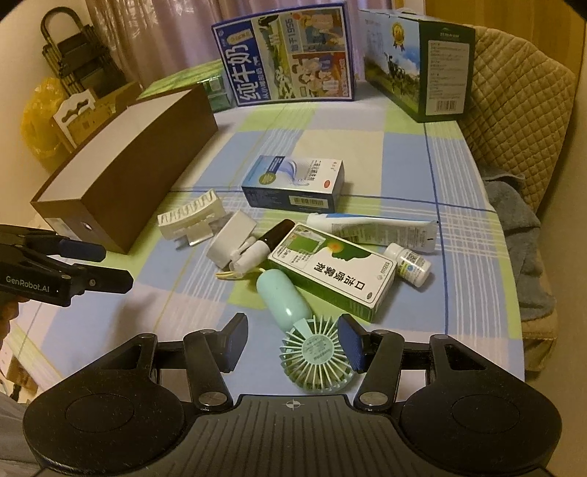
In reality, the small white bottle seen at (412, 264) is 2.7 cm wide.
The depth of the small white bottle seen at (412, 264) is 24.5 cm.
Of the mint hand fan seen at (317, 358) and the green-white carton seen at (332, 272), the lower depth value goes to the mint hand fan.
